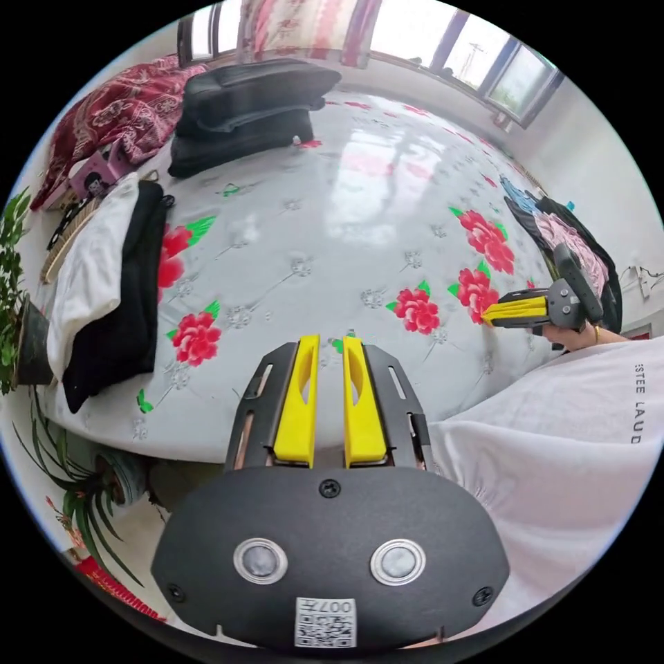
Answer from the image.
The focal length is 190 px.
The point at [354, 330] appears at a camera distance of 26 centimetres.
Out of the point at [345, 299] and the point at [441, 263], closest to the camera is the point at [345, 299].
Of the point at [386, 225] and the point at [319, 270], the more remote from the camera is the point at [386, 225].
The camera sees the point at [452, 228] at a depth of 36 centimetres.
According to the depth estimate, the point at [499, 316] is 26 centimetres from the camera.
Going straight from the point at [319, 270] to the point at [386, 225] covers 17 centimetres.
